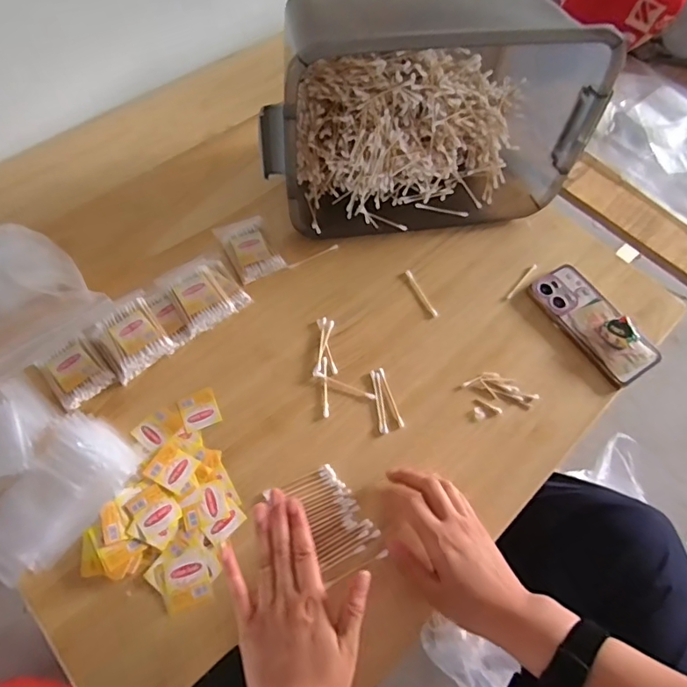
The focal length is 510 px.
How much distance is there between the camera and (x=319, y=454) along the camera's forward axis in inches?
21.47

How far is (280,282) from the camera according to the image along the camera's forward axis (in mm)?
631

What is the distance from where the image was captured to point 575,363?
62.5cm

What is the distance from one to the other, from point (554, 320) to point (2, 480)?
0.641m

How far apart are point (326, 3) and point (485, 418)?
51.0 cm

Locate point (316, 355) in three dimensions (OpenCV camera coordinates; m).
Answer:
(-0.032, 0.014, 0.592)

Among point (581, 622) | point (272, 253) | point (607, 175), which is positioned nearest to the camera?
point (581, 622)

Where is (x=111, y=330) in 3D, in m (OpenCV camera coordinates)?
(-0.254, -0.015, 0.548)

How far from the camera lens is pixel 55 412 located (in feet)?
1.731

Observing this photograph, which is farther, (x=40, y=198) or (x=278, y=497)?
(x=40, y=198)

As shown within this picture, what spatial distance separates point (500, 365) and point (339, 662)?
0.362 m

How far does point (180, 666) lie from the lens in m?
0.452

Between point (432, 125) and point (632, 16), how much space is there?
0.546 meters

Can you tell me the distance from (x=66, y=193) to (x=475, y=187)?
573mm

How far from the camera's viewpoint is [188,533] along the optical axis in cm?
49.3

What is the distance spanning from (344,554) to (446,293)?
337 mm

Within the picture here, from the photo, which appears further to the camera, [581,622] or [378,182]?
[378,182]

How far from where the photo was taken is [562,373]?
0.621 m

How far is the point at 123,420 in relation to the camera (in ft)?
1.756

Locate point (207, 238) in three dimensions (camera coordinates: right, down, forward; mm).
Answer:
(-178, -138, 654)

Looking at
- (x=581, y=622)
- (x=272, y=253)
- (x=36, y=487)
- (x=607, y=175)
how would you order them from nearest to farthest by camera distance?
(x=581, y=622) < (x=36, y=487) < (x=272, y=253) < (x=607, y=175)

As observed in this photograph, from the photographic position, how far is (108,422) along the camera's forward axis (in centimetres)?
53.0
